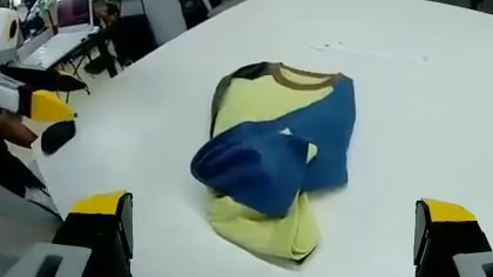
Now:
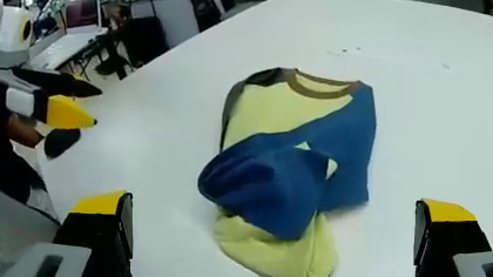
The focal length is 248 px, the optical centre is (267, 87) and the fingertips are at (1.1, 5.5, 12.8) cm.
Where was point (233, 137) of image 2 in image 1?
[221, 126]
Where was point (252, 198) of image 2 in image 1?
[241, 180]
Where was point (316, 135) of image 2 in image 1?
[299, 123]
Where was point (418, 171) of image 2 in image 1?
[398, 159]
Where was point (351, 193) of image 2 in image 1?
[331, 175]
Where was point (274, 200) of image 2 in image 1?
[260, 181]
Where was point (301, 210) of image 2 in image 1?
[284, 191]
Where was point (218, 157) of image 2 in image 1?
[209, 144]
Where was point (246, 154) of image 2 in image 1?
[234, 141]
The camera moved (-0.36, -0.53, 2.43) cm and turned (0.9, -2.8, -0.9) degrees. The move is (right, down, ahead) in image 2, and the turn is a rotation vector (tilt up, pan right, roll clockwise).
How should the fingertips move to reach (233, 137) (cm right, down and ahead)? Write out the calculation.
Match in image 1: (221, 126)
Lens distortion: small
With the camera's turn undone = (221, 126) rotated by (-0.9, 2.8, 0.9) degrees = (233, 129)
Parallax in y = 129 - 137 = -8 px, too small to triangulate
Depth ≈ 32.1 cm
Right of the camera ≈ -4.6 cm
Down from the camera ≈ 6.7 cm
Offset = (right, down, depth) - fingertips = (-4.6, 6.7, 32.1) - (1.1, 5.5, 12.8) = (-5.7, 1.2, 19.3) cm
Is that point where the fingertips would close? no
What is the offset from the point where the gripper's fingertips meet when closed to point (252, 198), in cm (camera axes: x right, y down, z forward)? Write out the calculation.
Match in image 1: (241, 180)
Lens distortion: too large to triangulate
Depth ≈ 19.7 cm
Right of the camera ≈ -1.2 cm
Down from the camera ≈ 9.6 cm
Offset = (right, down, depth) - fingertips = (-1.2, 9.6, 19.7) - (1.1, 5.5, 12.8) = (-2.3, 4.1, 6.9) cm
Is that point where the fingertips would close? no
